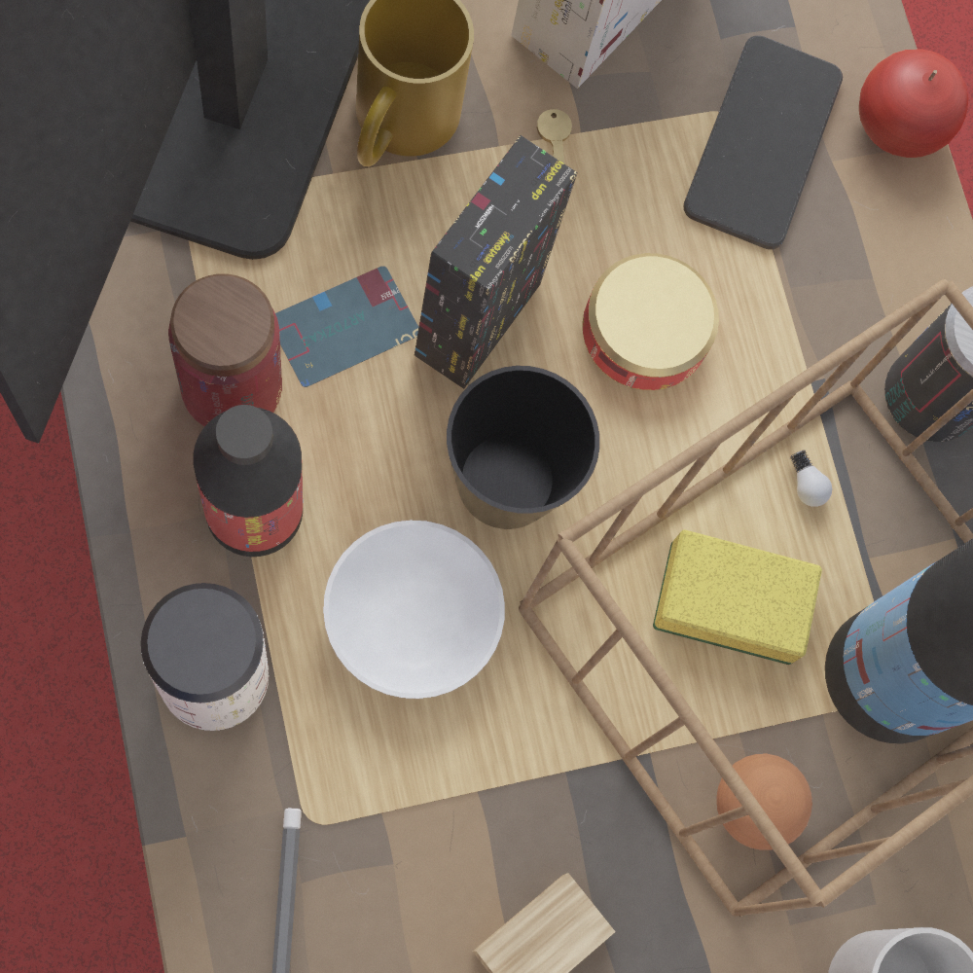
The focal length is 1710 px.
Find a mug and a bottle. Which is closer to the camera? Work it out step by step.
Mug: at (412, 54), depth ~ 115.2 cm
Bottle: at (250, 480), depth ~ 93.8 cm
Depths: 93.8 < 115.2
Closer: bottle
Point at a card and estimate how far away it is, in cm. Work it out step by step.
Location: (344, 326)
Edges: (328, 290), (361, 361)
Size in the image = sqrt((361 - 328)**2 + (361 - 290)**2) = 78 px
True size ~ 5.3 cm
Distance = focal length * true size / size in the image = 1710 * 5.3 / 78 = 116.2 cm
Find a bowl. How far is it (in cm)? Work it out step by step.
Location: (414, 609)
Edges: (374, 529), (454, 688)
Size in the image = sqrt((454 - 374)**2 + (688 - 529)**2) = 178 px
True size ~ 10.9 cm
Distance = focal length * true size / size in the image = 1710 * 10.9 / 178 = 104.7 cm
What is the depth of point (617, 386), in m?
1.12
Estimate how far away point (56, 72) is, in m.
0.80
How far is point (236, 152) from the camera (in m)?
1.13
